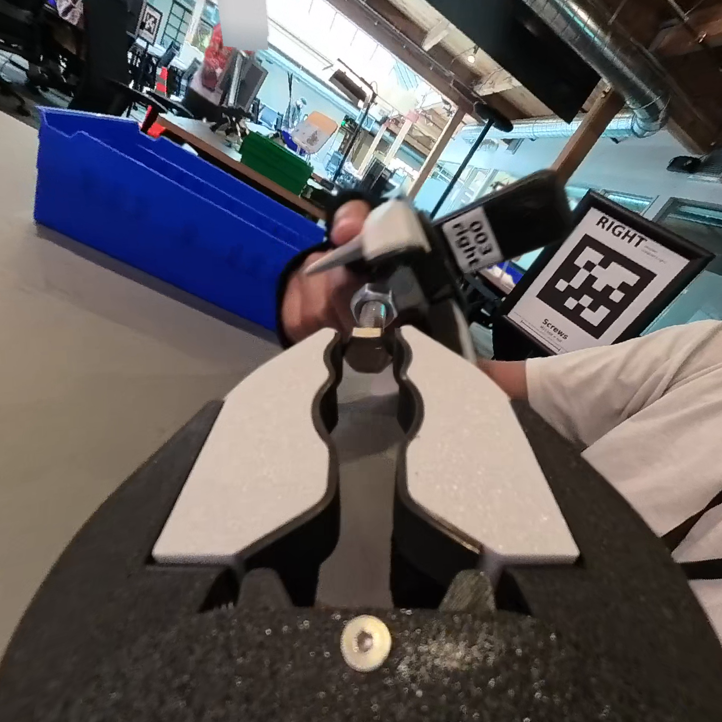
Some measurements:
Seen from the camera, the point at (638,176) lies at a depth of four hundred forty-five centimetres.
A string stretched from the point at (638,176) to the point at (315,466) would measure five hundred seventy-seven centimetres.
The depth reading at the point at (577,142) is three hundred eighty-three centimetres.
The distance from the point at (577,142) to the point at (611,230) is three hundred ninety-three centimetres.
